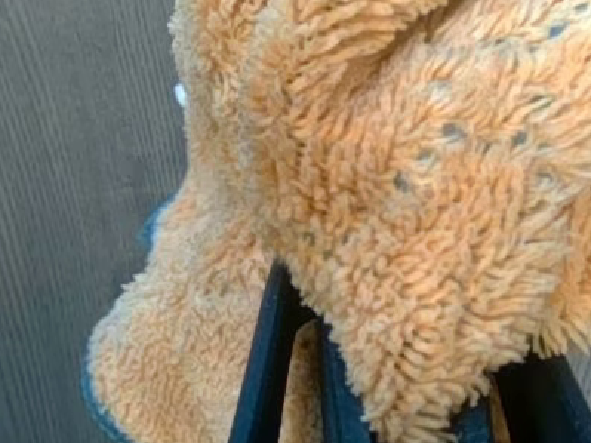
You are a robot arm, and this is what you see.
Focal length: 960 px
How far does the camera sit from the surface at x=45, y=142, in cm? 42.8 centimetres.
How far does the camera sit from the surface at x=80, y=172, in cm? 43.3 centimetres.
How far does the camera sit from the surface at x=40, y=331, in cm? 46.4 centimetres.
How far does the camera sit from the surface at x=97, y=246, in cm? 44.6 centimetres.
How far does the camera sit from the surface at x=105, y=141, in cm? 42.7 centimetres.
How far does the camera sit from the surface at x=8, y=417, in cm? 48.4 centimetres.
